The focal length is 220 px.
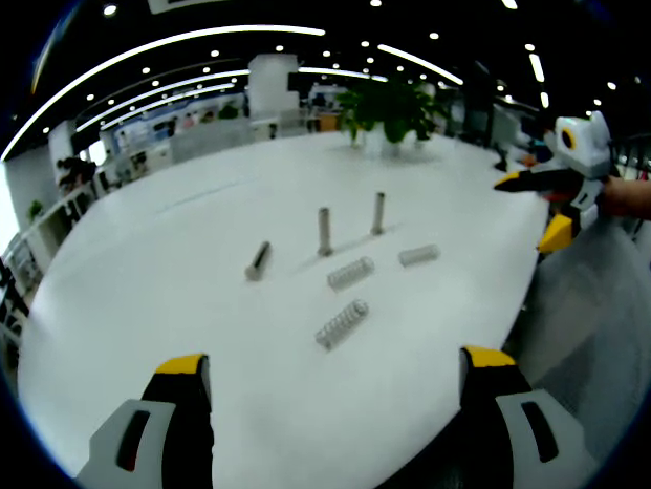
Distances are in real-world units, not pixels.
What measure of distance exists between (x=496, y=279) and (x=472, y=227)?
0.428ft

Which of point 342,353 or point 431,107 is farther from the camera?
point 431,107

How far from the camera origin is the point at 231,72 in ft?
13.484

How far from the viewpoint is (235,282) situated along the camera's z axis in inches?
9.07

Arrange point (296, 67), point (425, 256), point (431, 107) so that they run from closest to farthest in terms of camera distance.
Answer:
point (425, 256)
point (431, 107)
point (296, 67)

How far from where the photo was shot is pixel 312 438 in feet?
0.349

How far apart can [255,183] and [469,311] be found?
1.590 ft

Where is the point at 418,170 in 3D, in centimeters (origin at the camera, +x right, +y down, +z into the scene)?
(26.5, -21.3, 57.3)

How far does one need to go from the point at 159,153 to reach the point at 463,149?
9.643ft

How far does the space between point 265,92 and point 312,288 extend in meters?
5.279

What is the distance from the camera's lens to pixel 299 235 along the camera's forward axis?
30.3 cm

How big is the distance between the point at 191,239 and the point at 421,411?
0.361 m

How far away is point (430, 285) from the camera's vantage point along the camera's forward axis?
22.0 cm

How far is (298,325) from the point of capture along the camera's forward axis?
0.186 metres

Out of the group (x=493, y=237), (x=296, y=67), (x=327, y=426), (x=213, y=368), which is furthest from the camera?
(x=296, y=67)

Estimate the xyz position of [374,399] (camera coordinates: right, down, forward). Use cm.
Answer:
(3.5, 11.1, 12.9)

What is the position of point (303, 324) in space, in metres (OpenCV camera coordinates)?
(-0.020, 0.071, 0.187)

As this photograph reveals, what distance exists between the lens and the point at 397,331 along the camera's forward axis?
17.7cm

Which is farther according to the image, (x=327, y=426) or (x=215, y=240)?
(x=215, y=240)

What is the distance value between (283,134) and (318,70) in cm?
345.0

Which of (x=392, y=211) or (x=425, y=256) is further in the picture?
(x=392, y=211)

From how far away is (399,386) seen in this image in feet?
0.443

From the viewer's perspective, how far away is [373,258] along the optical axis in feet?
0.851
